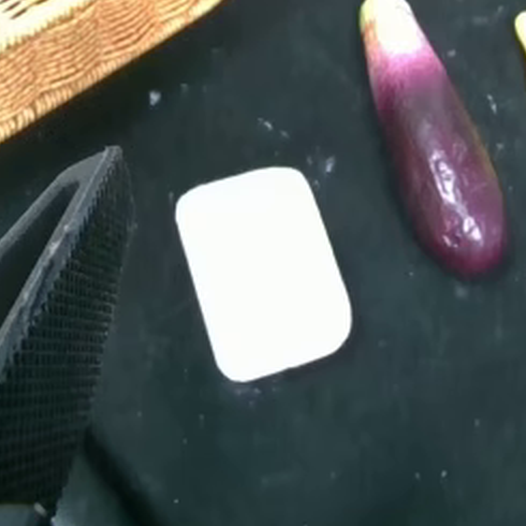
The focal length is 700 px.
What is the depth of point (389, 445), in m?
0.29
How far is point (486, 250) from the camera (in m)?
0.31
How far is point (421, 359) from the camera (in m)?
0.31
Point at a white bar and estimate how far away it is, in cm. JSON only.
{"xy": [265, 273], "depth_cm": 29.2}
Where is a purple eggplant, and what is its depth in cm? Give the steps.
Position in the image: (432, 153)
Endpoints: (384, 140), (465, 106)
Size in the image = √((465 - 384)² + (140 - 106)²) = 88 px
Actual size ≈ 4.2 cm
Distance = focal length × actual size / size in the image = 700 × 4.2 / 88 = 33.4 cm
